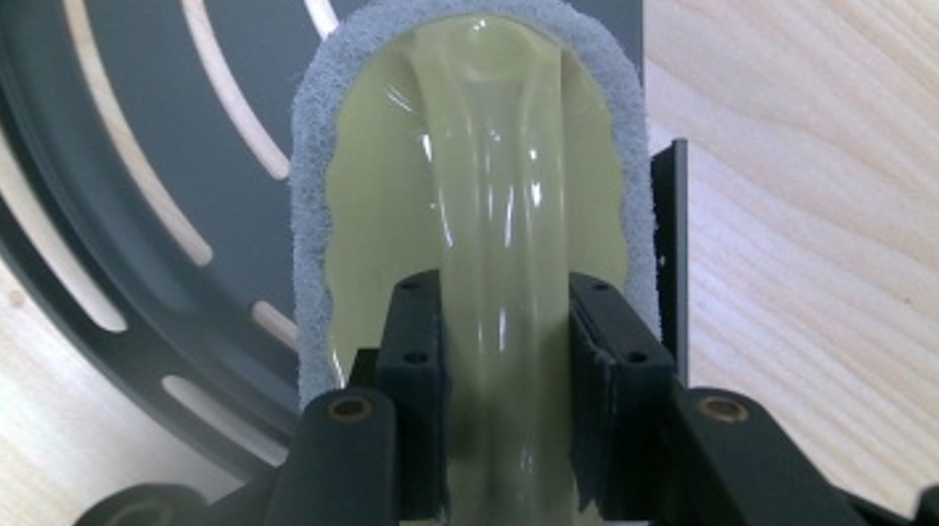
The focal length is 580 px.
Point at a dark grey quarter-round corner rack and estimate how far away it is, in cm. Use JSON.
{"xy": [194, 339], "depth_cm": 19.7}
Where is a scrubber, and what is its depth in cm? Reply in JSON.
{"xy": [472, 170], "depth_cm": 8.6}
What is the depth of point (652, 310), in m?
0.122
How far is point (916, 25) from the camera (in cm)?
18.0
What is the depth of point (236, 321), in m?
0.197
